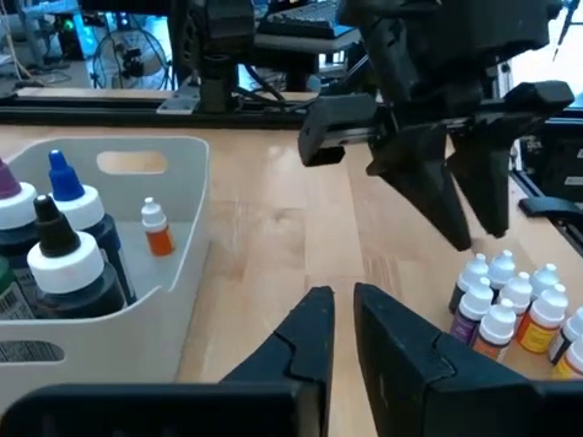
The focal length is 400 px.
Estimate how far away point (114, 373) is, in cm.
18.4
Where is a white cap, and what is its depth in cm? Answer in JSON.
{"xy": [63, 274], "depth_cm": 16.7}
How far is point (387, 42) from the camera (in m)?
0.255
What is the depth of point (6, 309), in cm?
19.2
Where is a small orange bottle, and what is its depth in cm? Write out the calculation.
Location: (154, 216)
Opposite edges: (146, 198), (165, 255)
Size in pixels = sqrt((165 - 146)**2 + (255 - 198)**2) = 60 px
True size ~ 4.9 cm
Depth = focal length * true size / size in pixels = 400 * 4.9 / 60 = 32.7 cm
